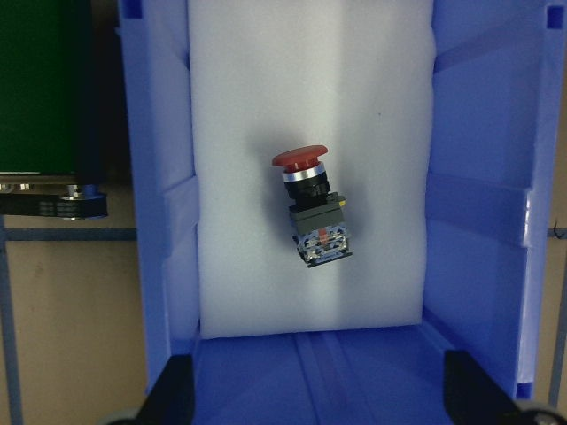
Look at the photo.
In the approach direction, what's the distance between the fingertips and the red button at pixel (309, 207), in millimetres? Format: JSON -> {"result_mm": 123}
